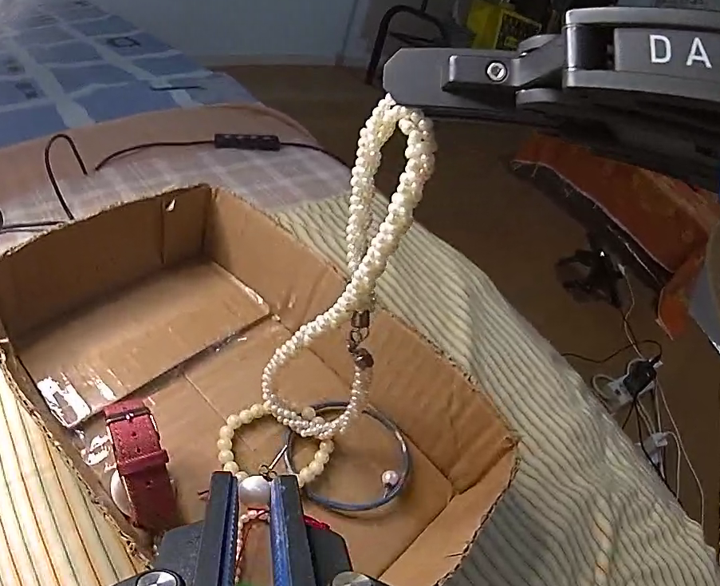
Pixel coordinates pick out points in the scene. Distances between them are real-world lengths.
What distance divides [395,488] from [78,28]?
1122 mm

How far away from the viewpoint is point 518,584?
0.24 metres

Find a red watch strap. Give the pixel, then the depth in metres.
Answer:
(138, 446), 0.172 metres

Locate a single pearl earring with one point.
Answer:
(253, 489)

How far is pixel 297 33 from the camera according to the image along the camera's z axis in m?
1.84

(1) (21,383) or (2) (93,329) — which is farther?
(2) (93,329)

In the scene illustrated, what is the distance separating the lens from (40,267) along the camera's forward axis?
0.24 metres

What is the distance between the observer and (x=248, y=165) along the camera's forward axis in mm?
474

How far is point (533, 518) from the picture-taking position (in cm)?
27.4

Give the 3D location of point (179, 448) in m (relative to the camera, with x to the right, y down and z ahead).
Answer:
(-0.093, 0.080, 0.234)

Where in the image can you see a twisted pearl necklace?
(388,211)

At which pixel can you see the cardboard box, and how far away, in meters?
(88, 275), 0.272 meters

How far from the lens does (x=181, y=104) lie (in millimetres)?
593

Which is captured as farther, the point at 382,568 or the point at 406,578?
the point at 382,568

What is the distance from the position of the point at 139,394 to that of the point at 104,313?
0.07 metres

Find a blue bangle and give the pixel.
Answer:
(397, 474)

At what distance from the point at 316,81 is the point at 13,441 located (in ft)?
6.05

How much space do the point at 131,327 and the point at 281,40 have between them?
186.7 cm

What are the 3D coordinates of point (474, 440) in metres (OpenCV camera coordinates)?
(0.065, 0.077, 0.254)

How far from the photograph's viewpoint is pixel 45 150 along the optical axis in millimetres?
415

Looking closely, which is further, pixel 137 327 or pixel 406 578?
pixel 137 327

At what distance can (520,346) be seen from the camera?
1.272ft
